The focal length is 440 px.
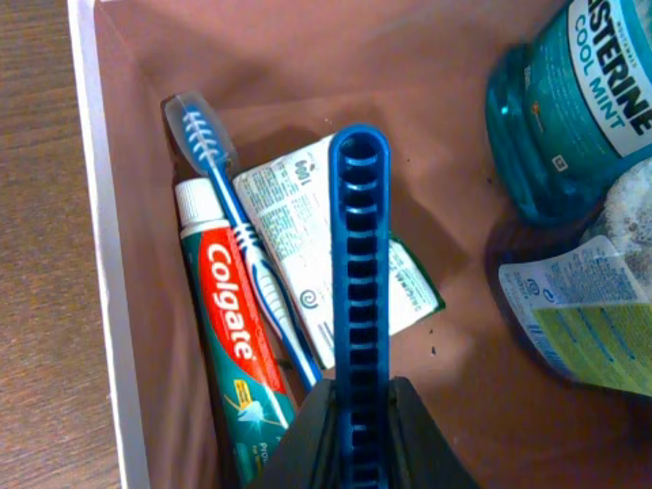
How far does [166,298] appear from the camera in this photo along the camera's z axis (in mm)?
150

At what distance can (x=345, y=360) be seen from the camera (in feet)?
0.280

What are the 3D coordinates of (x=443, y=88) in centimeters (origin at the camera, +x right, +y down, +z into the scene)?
(6.0, -7.9, 21.8)

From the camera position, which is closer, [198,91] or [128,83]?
[128,83]

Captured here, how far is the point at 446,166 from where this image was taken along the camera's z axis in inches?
8.36

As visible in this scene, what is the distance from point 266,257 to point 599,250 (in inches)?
4.63

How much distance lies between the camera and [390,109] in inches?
8.49

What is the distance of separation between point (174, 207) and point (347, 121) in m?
0.089

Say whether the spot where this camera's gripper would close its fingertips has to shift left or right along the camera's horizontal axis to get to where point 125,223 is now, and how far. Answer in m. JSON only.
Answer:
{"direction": "left", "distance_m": 0.061}

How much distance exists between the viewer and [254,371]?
174 mm

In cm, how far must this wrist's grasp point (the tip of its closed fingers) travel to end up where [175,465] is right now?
6.4

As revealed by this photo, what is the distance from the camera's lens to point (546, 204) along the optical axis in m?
0.187

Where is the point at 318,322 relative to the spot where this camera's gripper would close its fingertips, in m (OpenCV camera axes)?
(-0.011, -0.004, 0.074)

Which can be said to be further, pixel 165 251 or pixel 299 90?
pixel 299 90

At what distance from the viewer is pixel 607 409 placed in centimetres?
19.5

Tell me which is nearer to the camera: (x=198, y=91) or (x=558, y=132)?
(x=558, y=132)

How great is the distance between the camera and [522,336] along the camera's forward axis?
200 mm

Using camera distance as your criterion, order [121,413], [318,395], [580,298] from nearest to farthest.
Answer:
[318,395], [121,413], [580,298]

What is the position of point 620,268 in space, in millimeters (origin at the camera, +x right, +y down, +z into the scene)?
(83, 7, 117)

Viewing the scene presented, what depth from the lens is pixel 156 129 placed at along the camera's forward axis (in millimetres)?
181

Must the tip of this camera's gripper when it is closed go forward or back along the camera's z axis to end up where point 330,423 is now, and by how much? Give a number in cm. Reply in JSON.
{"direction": "back", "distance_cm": 1.9}

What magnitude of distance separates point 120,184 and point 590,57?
0.477ft

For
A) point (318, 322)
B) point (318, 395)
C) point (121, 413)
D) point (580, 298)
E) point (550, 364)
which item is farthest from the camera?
point (550, 364)

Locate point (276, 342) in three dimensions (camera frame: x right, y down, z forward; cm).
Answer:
(-2.0, 4.1, 18.5)

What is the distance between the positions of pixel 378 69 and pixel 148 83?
97mm

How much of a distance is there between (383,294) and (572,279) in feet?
0.294

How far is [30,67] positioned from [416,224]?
0.192 m
